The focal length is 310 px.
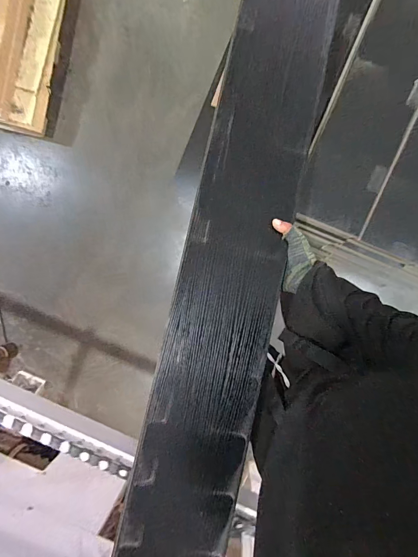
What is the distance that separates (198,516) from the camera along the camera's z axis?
1.823ft

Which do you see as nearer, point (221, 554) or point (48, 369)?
point (221, 554)

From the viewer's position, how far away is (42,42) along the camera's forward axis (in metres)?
1.395

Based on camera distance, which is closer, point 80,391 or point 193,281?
point 193,281

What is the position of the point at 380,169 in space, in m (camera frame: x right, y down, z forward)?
(0.422, -0.266, 0.757)

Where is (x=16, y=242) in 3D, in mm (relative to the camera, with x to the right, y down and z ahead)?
(-944, -175, 1585)

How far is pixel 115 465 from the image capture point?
726mm

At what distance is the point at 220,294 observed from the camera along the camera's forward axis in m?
0.581

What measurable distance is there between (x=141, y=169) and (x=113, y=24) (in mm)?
663

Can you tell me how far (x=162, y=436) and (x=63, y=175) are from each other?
142.9cm

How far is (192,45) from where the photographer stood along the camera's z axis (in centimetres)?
148.5

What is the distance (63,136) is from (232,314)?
1405 mm

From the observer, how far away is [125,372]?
1.597 m

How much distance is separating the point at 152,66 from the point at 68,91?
1.321ft

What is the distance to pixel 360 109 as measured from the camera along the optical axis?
2.368 feet

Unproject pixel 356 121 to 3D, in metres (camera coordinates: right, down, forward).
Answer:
(0.349, -0.370, 0.733)

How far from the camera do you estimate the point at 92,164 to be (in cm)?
153.4

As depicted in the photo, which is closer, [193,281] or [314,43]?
[193,281]

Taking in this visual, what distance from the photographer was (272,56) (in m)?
0.635

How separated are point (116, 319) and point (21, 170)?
33.79 inches

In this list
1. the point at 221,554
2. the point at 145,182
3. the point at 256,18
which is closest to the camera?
the point at 221,554

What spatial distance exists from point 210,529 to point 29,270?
1458 millimetres

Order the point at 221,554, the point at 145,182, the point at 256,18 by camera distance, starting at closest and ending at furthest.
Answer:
1. the point at 221,554
2. the point at 256,18
3. the point at 145,182
